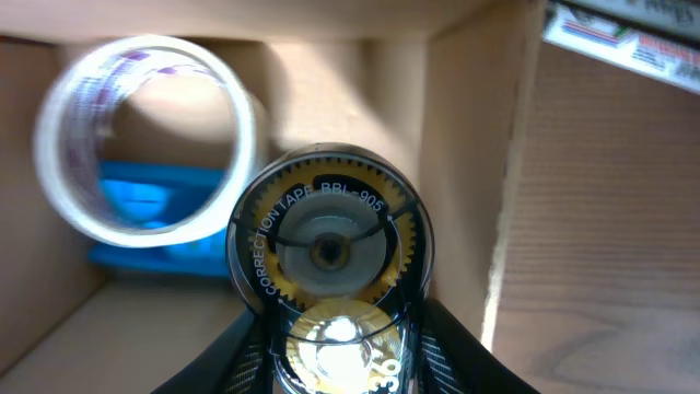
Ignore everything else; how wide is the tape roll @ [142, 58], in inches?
3.6 in
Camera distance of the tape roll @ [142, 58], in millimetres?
161 mm
